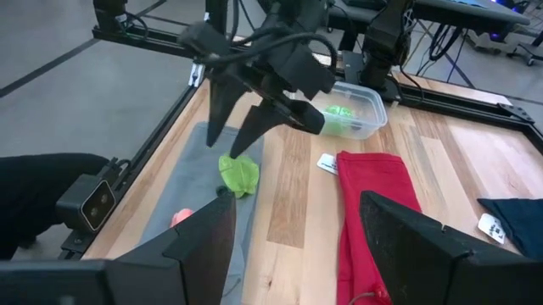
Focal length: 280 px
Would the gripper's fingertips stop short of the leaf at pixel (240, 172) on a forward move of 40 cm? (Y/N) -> N
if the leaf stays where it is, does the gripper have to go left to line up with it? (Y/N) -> Y
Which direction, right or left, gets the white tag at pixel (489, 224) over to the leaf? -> left
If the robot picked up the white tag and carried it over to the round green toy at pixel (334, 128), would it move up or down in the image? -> up
